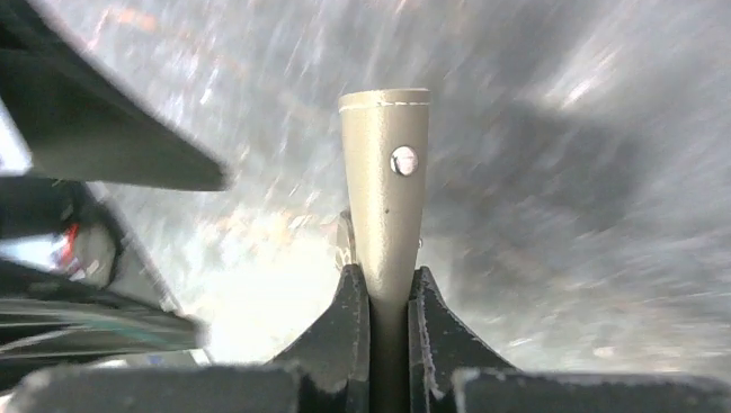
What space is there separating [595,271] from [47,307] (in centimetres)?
17.2

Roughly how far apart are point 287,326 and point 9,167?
335mm

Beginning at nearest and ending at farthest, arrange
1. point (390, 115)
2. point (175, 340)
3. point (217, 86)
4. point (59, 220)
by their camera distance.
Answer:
point (390, 115) < point (175, 340) < point (217, 86) < point (59, 220)

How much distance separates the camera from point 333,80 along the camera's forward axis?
242mm

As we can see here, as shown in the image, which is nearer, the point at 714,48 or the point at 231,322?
the point at 714,48

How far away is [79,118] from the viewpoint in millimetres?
185

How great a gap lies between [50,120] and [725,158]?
0.228m

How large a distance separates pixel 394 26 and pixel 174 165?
110 millimetres

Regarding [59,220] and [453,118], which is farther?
[59,220]

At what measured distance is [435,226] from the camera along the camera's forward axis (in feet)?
0.694

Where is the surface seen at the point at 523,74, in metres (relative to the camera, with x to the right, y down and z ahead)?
(0.058, -0.049, 0.177)

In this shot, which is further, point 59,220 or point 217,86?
point 59,220

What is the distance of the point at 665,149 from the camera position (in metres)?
0.149

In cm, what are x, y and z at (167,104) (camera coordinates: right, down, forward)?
(-13.8, -7.2, 35.3)

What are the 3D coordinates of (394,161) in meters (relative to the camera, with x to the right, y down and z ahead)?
(0.007, -0.010, 0.108)

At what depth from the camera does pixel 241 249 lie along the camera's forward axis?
31.4 cm

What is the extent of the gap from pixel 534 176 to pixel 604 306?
0.053m

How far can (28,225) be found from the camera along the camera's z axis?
439 millimetres

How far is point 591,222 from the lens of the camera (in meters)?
0.166

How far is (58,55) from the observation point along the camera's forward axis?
0.168 metres

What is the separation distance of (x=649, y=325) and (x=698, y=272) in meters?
0.024

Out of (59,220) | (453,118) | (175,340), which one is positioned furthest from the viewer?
(59,220)

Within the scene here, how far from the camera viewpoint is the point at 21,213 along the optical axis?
1.422ft
